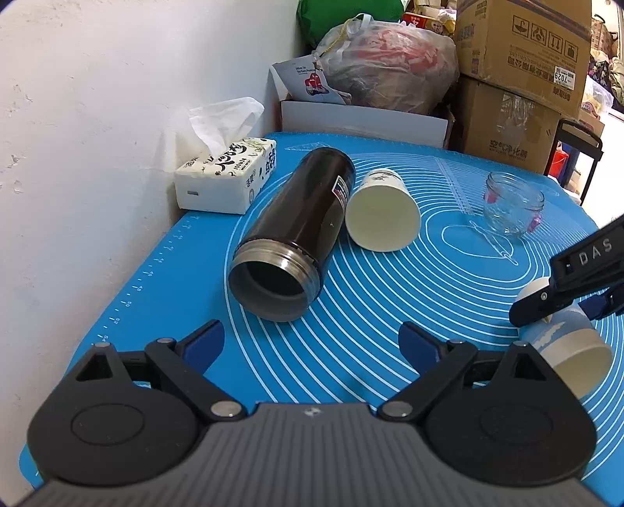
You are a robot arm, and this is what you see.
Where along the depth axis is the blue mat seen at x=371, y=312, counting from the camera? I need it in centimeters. About 21.6 cm.
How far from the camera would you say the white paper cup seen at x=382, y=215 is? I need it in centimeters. About 25.2 cm.
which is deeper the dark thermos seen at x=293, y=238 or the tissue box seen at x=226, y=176 The tissue box.
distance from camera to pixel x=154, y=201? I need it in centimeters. About 28.7 cm.
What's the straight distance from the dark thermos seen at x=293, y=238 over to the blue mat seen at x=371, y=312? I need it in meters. About 0.085 m.
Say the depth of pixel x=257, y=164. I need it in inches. About 13.0 in.
